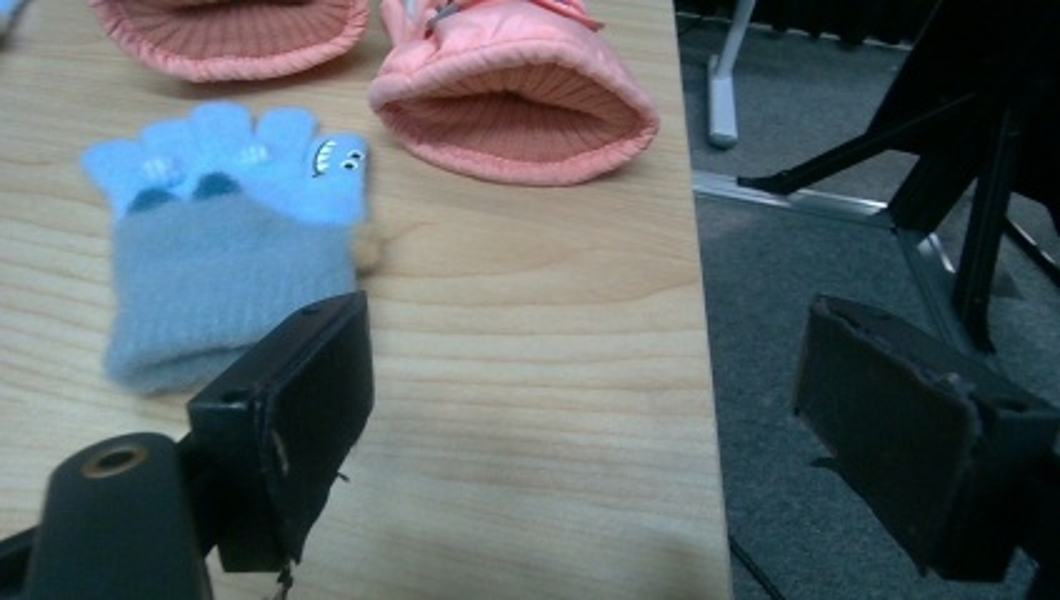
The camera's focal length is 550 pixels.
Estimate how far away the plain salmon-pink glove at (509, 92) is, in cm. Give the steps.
Actual size ≈ 9.3 cm
Endpoints: (371, 92), (643, 92)
Size in the image = 643 − 371 = 272 px
Depth = focal length × actual size / size in the image = 550 × 9.3 / 272 = 18.8 cm
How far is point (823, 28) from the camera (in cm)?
194.5
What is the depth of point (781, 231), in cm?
118.0
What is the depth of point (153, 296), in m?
0.13
